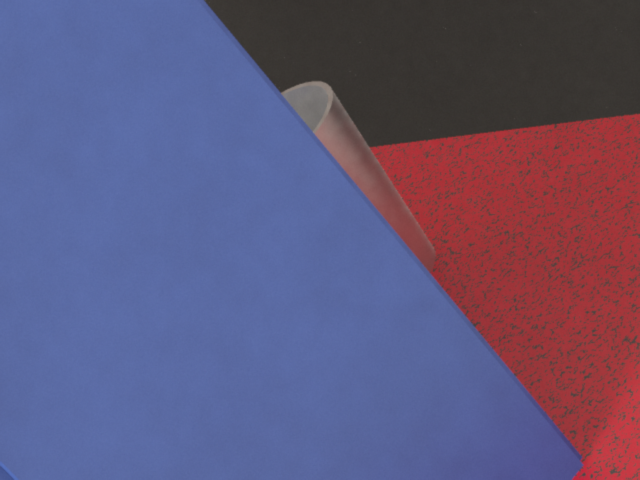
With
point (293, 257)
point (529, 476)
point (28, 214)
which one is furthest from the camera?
point (529, 476)

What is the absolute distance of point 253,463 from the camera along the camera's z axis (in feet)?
3.107

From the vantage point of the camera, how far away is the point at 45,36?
2.889ft

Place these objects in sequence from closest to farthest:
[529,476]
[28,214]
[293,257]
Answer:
[28,214] < [293,257] < [529,476]

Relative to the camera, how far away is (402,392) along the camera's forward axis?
0.981 meters

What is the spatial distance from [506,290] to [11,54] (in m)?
0.382

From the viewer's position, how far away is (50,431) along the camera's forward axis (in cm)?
89.9

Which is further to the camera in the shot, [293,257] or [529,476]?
[529,476]

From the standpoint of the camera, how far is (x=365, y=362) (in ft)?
3.183

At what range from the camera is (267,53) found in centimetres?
193.1

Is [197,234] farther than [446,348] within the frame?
No

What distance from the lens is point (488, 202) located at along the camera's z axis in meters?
1.256

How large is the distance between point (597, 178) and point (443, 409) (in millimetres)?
252

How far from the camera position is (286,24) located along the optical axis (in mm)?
1883

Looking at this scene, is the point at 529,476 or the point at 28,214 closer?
the point at 28,214

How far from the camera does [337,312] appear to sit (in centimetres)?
96.0

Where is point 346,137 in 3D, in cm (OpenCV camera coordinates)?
(1.4, -5.2, 119.7)

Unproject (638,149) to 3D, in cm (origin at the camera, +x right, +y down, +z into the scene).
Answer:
(16.3, -4.6, 120.0)

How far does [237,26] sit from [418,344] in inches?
38.27

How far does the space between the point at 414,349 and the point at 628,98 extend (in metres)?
0.775

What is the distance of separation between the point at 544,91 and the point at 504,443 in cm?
78.7

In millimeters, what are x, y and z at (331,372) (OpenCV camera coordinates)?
(5, 54, 962)

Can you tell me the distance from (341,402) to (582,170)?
302mm
